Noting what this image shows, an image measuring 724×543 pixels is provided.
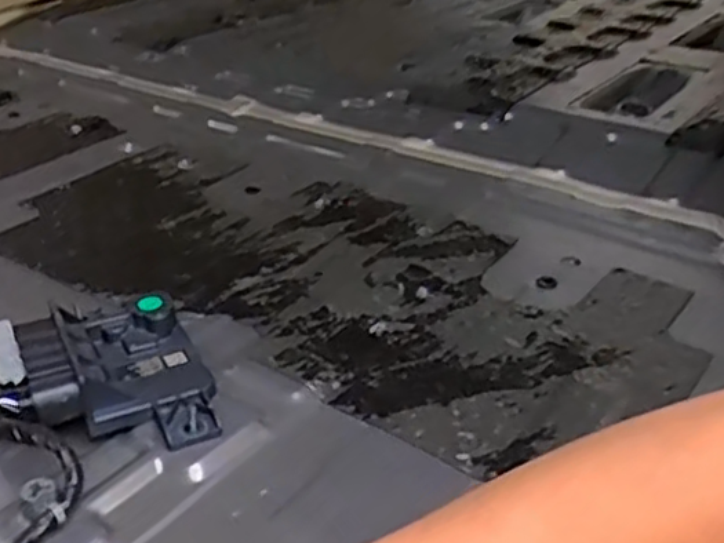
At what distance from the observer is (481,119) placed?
1.039m

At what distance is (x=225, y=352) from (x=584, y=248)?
35.6 centimetres

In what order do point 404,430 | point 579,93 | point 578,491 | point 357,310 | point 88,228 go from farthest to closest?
point 579,93, point 88,228, point 357,310, point 404,430, point 578,491

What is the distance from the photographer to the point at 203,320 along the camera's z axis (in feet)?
2.099

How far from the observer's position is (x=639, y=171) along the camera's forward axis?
94.4cm

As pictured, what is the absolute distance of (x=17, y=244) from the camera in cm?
77.0

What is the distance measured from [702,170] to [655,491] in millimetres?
686

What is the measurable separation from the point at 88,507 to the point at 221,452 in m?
0.084

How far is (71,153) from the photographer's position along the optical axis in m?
0.995

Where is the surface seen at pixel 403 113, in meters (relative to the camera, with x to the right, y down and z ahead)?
(0.051, -0.195, 1.061)

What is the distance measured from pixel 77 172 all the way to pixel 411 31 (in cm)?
69.3

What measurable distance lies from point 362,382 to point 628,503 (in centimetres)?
32.4

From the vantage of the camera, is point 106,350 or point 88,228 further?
point 88,228

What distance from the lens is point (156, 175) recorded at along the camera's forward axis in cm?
91.1

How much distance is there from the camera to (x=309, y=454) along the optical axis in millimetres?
521

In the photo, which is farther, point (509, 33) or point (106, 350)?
point (509, 33)

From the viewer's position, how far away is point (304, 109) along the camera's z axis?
111.8cm

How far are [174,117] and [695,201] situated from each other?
2.038 feet

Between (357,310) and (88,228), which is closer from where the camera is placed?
(357,310)

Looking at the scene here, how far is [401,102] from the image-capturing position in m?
1.077

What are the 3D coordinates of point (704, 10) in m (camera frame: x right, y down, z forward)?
(0.650, -0.497, 1.657)

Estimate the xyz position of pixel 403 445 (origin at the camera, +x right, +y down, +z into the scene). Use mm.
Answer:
(25, 108, 532)

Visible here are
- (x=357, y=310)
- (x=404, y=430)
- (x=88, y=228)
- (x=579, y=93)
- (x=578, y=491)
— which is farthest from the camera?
(x=579, y=93)
